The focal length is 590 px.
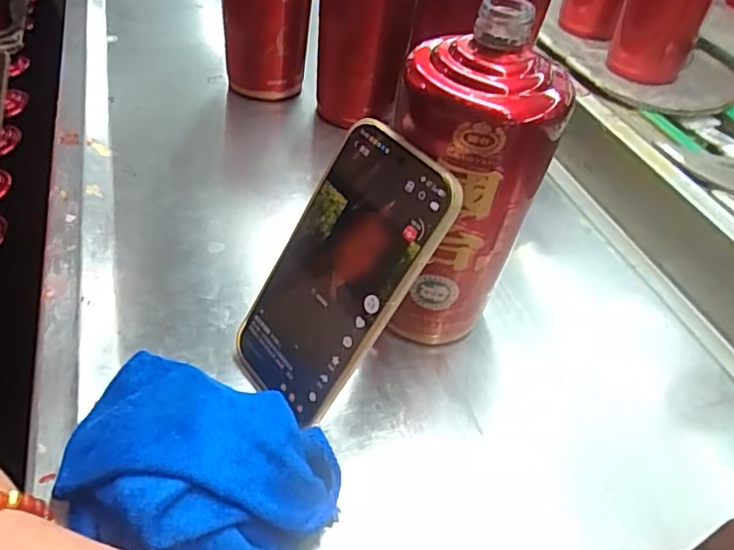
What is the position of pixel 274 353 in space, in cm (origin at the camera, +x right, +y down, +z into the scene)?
(-5.3, 4.5, 33.8)

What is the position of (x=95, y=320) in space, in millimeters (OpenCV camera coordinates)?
(-168, 28, 363)

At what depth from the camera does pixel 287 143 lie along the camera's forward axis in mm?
540

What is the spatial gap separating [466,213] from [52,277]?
26.8cm

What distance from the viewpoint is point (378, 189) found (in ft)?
0.976

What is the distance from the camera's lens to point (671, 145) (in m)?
0.519

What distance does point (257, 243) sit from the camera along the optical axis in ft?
1.417

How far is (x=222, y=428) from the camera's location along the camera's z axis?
27.9 centimetres

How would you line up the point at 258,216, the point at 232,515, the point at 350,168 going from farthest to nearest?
the point at 258,216, the point at 350,168, the point at 232,515

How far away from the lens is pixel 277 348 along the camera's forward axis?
33.7 centimetres

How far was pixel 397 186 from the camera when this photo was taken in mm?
289

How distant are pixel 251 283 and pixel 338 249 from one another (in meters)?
0.110

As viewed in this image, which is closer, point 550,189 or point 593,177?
point 550,189

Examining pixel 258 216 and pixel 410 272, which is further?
pixel 258 216

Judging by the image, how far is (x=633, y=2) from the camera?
0.586m

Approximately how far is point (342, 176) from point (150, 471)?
169 mm

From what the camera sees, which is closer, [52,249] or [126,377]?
[126,377]

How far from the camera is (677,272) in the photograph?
0.481 meters

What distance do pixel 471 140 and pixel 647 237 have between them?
1.025 feet

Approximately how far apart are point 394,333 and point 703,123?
39.8 centimetres

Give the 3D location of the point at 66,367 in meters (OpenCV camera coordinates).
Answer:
(-0.172, 0.053, 0.334)

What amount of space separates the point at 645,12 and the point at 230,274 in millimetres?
477

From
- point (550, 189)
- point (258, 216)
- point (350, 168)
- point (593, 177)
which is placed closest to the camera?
point (350, 168)
